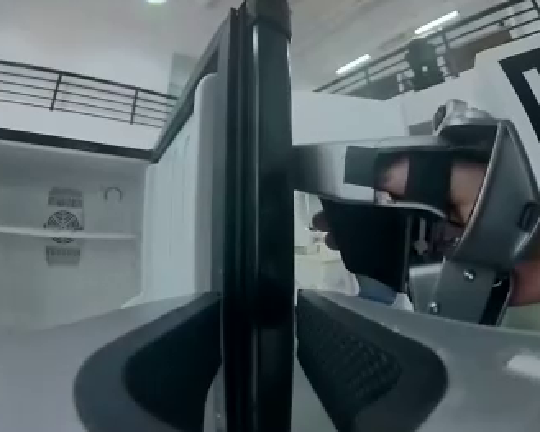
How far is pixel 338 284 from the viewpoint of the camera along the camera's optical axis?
2.216 m

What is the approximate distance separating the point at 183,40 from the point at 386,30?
18.278 feet

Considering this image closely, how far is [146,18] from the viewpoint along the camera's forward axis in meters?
4.191

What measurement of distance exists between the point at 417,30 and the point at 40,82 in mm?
9160

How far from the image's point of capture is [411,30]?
5.155 meters

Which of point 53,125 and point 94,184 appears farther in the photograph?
point 53,125

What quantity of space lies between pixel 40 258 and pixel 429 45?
4.960m

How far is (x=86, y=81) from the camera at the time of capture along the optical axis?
3.668 meters

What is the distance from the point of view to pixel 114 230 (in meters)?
0.620

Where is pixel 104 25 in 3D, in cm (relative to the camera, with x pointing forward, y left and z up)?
(366.6, 359.2, 390.1)

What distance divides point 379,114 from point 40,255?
8.105 ft

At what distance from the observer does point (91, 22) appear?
348.7cm

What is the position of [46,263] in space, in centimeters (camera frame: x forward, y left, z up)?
(51.5, 56.5, -14.8)

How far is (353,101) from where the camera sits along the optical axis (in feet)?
7.376

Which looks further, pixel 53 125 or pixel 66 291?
pixel 53 125

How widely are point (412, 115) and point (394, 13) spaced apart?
4287 mm

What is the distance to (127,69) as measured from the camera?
4161 millimetres

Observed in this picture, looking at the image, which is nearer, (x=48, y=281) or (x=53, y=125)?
(x=48, y=281)

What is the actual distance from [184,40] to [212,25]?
994 millimetres

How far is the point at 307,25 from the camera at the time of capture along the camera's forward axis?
551.3 centimetres

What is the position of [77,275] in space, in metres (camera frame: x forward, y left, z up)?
(0.572, 0.507, -0.178)
